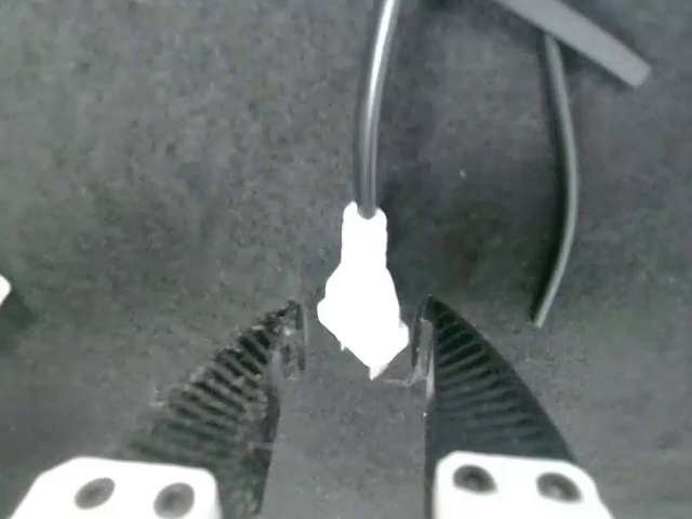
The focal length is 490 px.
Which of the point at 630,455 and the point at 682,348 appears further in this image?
the point at 630,455

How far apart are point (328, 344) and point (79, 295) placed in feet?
0.243

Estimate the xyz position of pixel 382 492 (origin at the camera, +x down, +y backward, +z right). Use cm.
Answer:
(9.5, -19.5, 1.7)

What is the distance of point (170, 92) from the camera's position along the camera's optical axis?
105 millimetres

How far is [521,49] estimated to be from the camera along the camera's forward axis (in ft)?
0.310

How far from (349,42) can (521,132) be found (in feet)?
0.133

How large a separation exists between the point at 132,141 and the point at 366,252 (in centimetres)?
5.9

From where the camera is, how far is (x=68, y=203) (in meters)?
0.125

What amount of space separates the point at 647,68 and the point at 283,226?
0.274 ft

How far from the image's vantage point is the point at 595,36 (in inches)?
3.54

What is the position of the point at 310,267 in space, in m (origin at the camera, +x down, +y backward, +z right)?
(0.004, -0.131, -0.008)

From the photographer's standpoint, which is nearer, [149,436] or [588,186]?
[149,436]

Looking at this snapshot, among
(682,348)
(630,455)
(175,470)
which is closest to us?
(175,470)

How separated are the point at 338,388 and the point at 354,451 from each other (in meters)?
0.036

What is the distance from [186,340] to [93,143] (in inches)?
2.56

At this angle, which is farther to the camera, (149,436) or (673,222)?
(673,222)

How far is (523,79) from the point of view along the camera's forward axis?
0.098 m

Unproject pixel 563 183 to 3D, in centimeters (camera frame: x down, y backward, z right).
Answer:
(-1.5, -11.0, 5.0)

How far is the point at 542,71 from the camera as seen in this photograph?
0.317 feet

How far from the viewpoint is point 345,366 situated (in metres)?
0.152

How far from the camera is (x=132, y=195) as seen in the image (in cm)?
12.2

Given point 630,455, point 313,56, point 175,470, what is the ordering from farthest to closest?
point 630,455 → point 313,56 → point 175,470

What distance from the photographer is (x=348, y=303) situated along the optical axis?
0.113 metres
